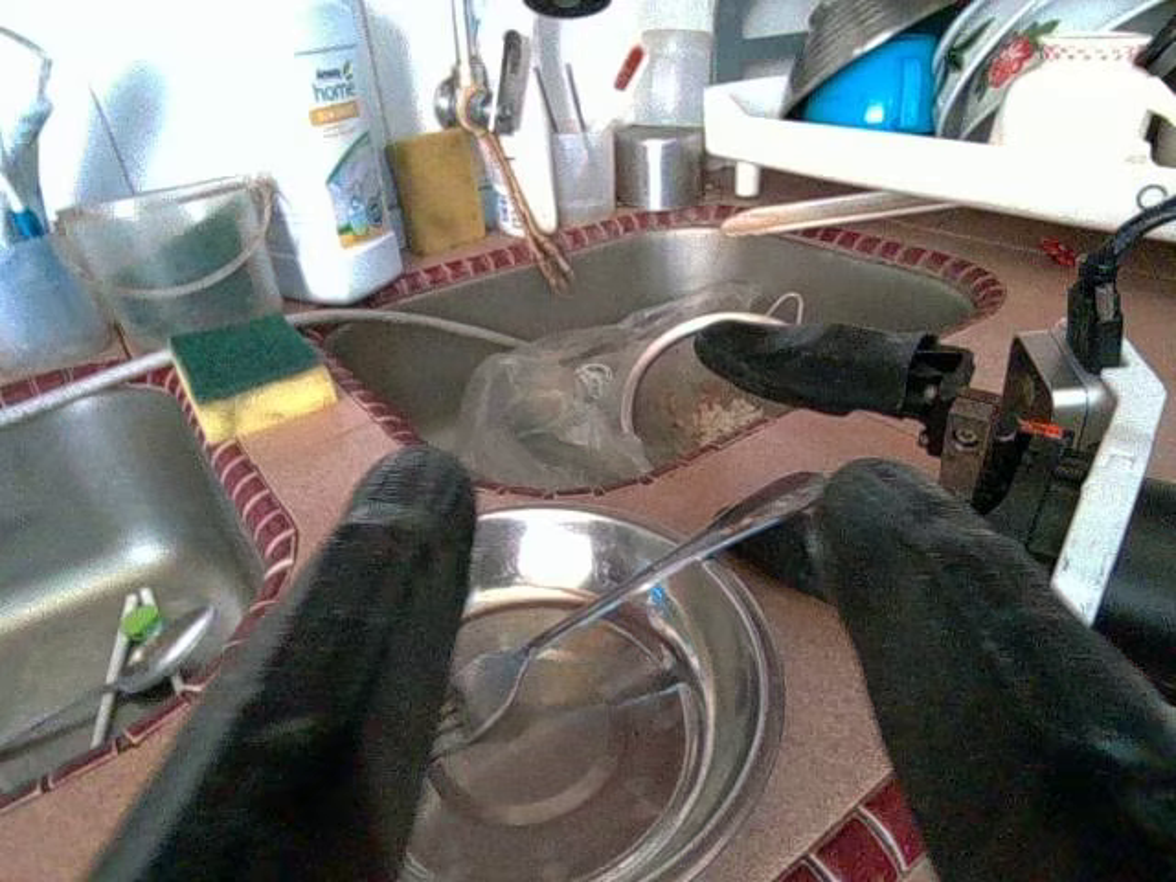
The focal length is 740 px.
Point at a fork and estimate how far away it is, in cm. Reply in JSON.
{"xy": [484, 689], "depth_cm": 22.1}
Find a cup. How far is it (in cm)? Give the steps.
Location: (581, 155)
Opposite edges: (581, 132), (589, 222)
Span in pixels = √((589 − 581)² + (222 − 132)²) = 90 px
True span ≈ 7.5 cm
Distance from the camera = focal length × true span / span in pixels = 740 × 7.5 / 90 = 61.7 cm
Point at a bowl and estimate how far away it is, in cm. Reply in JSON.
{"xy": [631, 757], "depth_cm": 20.4}
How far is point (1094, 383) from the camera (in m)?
0.205
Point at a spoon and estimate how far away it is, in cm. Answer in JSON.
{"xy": [180, 634], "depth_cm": 45.3}
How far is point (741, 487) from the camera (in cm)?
30.6
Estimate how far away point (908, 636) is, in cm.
7.8
